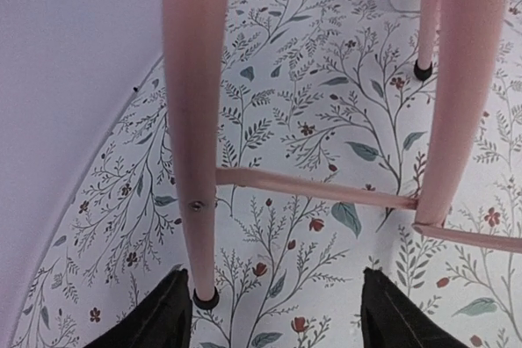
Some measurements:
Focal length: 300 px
**Question:** Must the jaws be moved left so they line up with the black foot cap at x=423, y=75?
**Answer:** no

**Question:** Must the jaws be moved left so they line up with the leg at x=462, y=94?
**Answer:** no

**Question:** Compute the depth of the black foot cap at x=423, y=75 in camera coordinates. I need it in cm. Roughly is fine. Answer in a sentence.
**Answer:** Its depth is about 27 cm.

